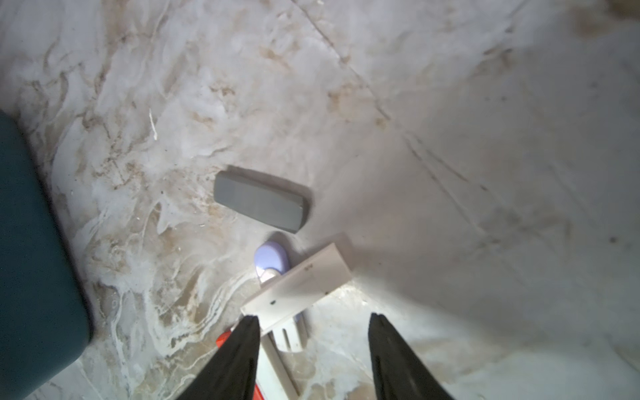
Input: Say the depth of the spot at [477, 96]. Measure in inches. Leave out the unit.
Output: 3.4
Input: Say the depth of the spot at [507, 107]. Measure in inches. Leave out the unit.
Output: 3.3
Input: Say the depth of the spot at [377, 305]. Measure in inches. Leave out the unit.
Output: 4.4
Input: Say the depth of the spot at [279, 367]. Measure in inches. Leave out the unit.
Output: 5.3
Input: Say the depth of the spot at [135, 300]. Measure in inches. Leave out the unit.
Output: 6.9
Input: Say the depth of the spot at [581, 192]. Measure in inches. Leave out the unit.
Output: 3.2
